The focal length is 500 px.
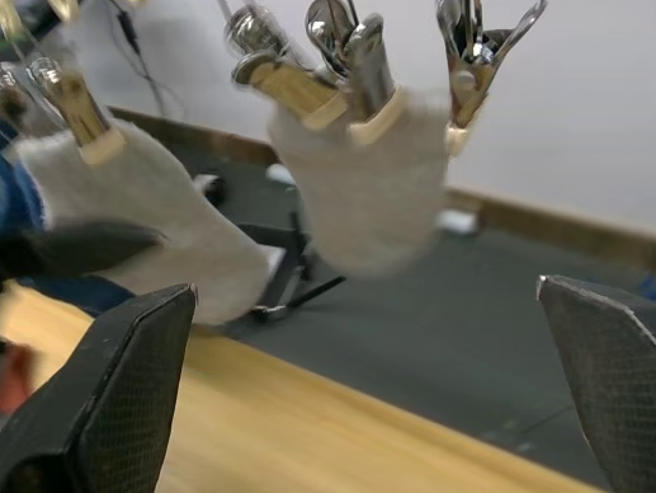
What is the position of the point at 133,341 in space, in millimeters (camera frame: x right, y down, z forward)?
(-29, 14, 74)

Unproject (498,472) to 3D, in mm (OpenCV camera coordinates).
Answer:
(99, 130, 287)

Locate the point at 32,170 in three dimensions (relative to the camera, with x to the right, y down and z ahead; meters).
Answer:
(-0.137, -0.035, 0.228)

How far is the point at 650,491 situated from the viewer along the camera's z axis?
71mm

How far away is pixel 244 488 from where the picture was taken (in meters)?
0.305

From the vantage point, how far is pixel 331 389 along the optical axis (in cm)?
33.8

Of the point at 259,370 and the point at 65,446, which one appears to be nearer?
the point at 65,446

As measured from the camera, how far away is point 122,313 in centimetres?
8.3

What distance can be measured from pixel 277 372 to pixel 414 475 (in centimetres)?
11.5

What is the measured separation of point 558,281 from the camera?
0.100 m

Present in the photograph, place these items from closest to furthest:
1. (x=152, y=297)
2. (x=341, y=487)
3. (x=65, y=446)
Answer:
(x=65, y=446) → (x=152, y=297) → (x=341, y=487)

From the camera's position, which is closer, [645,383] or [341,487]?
[645,383]

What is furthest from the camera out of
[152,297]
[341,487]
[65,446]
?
[341,487]

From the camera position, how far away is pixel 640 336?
7.2 centimetres

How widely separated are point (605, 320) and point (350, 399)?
26.7 cm

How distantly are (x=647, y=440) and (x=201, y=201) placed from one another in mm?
268

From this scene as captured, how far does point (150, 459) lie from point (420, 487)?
250 millimetres

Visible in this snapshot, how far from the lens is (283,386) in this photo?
0.345 metres

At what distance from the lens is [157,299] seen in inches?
3.55

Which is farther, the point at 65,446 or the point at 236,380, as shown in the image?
the point at 236,380

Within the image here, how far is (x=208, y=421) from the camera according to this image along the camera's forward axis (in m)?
0.337

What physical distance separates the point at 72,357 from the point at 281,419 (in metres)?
0.276

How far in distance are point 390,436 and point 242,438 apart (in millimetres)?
96
